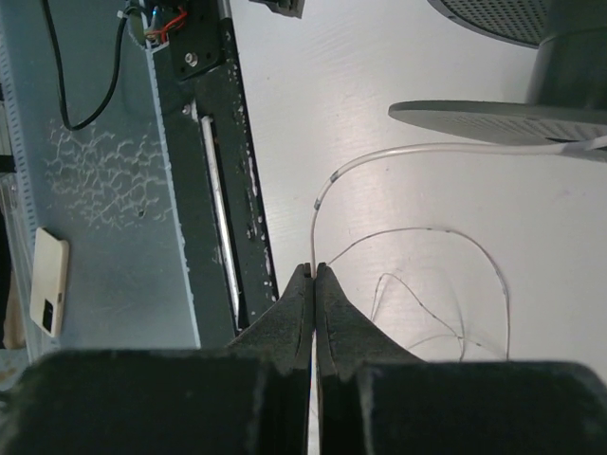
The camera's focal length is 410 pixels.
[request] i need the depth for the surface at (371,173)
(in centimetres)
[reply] 34.5 centimetres.
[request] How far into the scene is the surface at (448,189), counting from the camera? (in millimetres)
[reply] 310 millimetres.
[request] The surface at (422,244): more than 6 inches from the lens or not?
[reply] Yes.
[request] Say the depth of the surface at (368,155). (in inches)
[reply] 13.5 inches.
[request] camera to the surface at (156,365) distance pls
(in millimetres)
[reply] 33 millimetres.
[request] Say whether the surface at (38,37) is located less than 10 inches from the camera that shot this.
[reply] No.
